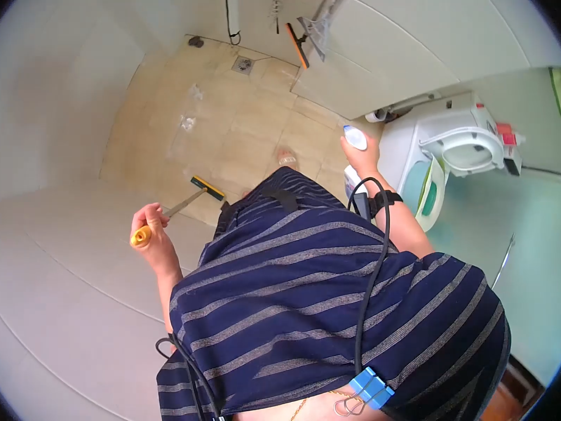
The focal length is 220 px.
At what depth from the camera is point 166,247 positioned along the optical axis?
30.8cm

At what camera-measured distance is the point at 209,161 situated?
3.913 feet

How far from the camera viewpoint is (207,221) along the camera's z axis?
1220mm

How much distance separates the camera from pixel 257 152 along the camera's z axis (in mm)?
1230

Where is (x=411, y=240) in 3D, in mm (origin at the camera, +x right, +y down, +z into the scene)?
(238, 55, 336)

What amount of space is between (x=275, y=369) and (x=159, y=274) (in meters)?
0.275

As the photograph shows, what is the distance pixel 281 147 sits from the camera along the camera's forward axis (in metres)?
1.243

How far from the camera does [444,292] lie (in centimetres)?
14.7

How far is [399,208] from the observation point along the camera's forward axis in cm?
38.1

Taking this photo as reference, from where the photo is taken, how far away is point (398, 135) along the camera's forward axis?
1.142 m

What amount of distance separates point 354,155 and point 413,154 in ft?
2.493

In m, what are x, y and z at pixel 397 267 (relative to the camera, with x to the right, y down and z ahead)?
(0.119, 0.058, 0.191)

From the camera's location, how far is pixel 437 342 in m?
0.114

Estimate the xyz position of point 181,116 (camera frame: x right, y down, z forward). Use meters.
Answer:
(-0.602, -0.571, 1.121)

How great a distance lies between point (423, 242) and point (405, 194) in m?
0.745
